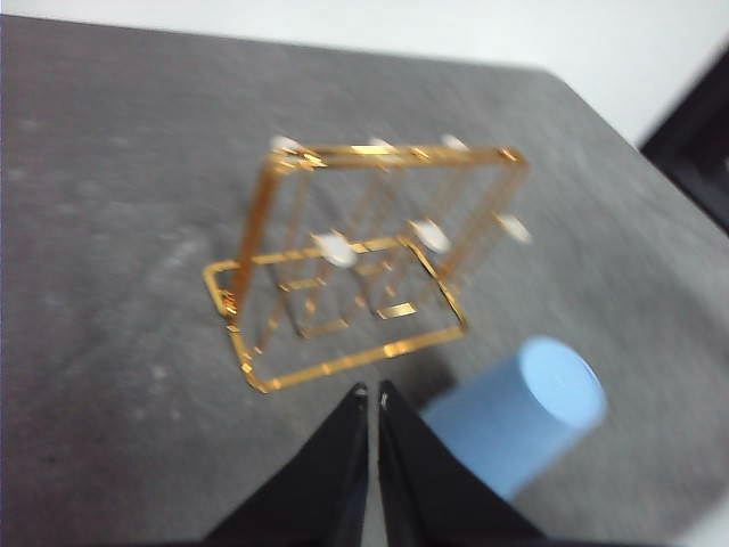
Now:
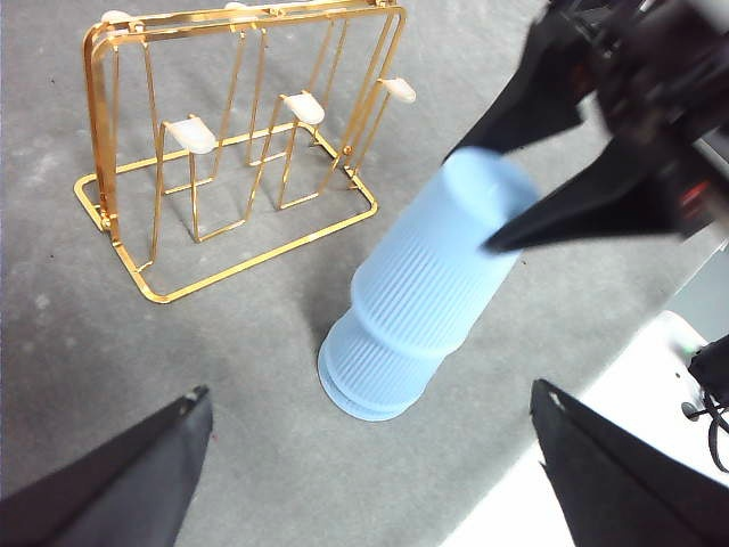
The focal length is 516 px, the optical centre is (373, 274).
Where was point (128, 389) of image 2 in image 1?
[218, 471]
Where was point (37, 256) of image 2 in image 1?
[163, 330]
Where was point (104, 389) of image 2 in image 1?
[197, 466]
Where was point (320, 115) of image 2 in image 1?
[441, 243]
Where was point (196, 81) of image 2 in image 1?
[320, 194]
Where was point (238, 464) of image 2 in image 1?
out of view
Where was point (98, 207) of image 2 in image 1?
[224, 295]
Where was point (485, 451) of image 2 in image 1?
out of view
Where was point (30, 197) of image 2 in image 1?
[167, 276]
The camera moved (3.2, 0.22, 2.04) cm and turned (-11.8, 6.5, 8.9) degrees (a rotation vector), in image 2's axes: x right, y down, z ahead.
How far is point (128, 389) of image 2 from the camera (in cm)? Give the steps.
Same point in image 1: (218, 471)
Lens distortion: small
With the camera's turn undone = (218, 471) rotated by (11.8, -6.5, -8.9) degrees = (187, 387)
Shift in x = 187 − 128 = 59 px
Pixels from centre = 187 − 373 = -186 px
Depth = (focal length × move right − pixels from centre × move ahead) ÷ shift = (516 × 3.2 − (-186) × 2.04) ÷ 59 = (1651.2 − (-379.44)) ÷ 59 = 2030.64 ÷ 59 = 34.4 cm
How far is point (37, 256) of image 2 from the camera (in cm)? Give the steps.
Same point in image 1: (163, 330)
Lens distortion: small
With the camera's turn undone = (163, 330) rotated by (11.8, -6.5, -8.9) degrees = (97, 262)
Shift in x = 97 − 37 = 60 px
Pixels from centre = 97 − 373 = -276 px
Depth = (focal length × move right − pixels from centre × move ahead) ÷ shift = (516 × 3.2 − (-276) × 2.04) ÷ 60 = (1651.2 − (-563.04)) ÷ 60 = 2214.24 ÷ 60 = 36.9 cm
